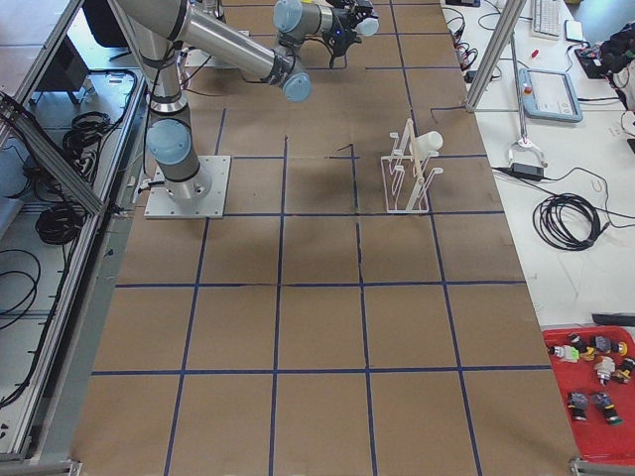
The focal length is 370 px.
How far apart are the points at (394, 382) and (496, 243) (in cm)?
53.1
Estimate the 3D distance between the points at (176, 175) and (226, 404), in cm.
65.8
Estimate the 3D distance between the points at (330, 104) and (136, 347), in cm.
107.2
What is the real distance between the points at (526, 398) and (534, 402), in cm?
1.9
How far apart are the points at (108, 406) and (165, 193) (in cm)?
62.9
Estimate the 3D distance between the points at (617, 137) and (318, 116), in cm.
117.1
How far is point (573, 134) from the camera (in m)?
1.441
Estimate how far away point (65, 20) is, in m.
1.709
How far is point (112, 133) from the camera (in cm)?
226.6
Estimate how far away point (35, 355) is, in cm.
161.0
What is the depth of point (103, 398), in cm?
91.5
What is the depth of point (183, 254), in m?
1.116
